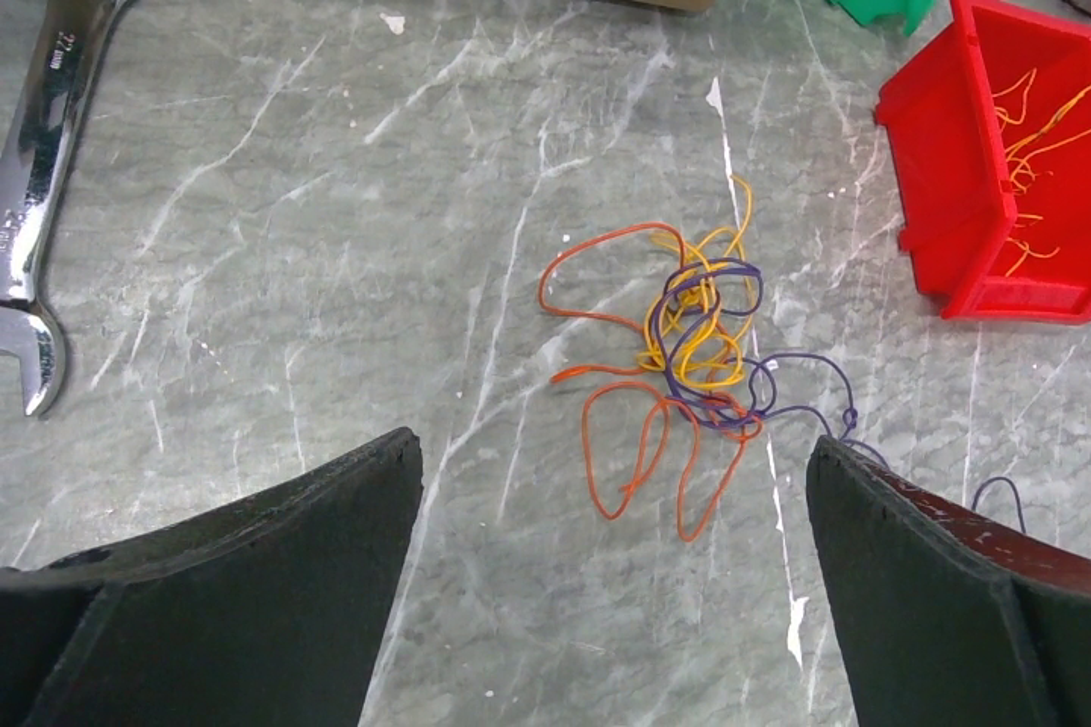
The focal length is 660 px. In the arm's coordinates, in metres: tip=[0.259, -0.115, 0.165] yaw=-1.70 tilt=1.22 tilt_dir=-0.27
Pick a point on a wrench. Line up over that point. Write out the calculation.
Wrench: at (50, 71)
Spot straight below the gripper: (496, 504)
Offset right in the picture ≈ -0.192 m
Offset up in the picture ≈ 0.161 m
Picture right, in the arm's axes = (cos(yaw), sin(yaw)) = (cos(-1.70), sin(-1.70)) = (-0.129, -0.992)
Picture up, in the arm's axes = (-sin(yaw), cos(yaw)) = (0.992, -0.129)
Move = offset right × picture right + offset up × picture up = -0.192 × (-0.129, -0.992) + 0.161 × (0.992, -0.129) = (0.184, 0.170) m
Target = tip + move = (0.259, -0.115) + (0.184, 0.170) = (0.443, 0.055) m
Distance to move = √(0.184² + 0.170²) = 0.251 m
Lined up before the move (within 0.02 m)? 0.251 ≥ 0.02, so no
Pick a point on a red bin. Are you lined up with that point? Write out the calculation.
Red bin: at (965, 205)
Spot straight below the gripper: (496, 504)
Offset right in the picture ≈ 0.232 m
Offset up in the picture ≈ 0.168 m
Picture right, in the arm's axes = (cos(yaw), sin(yaw)) = (cos(-1.70), sin(-1.70)) = (-0.129, -0.992)
Picture up, in the arm's axes = (-sin(yaw), cos(yaw)) = (0.992, -0.129)
Move = offset right × picture right + offset up × picture up = 0.232 × (-0.129, -0.992) + 0.168 × (0.992, -0.129) = (0.137, -0.252) m
Target = tip + move = (0.259, -0.115) + (0.137, -0.252) = (0.396, -0.367) m
Distance to move = √(0.137² + (-0.252)²) = 0.287 m
Lined up (within 0.02 m)? 0.287 ≥ 0.02, so no
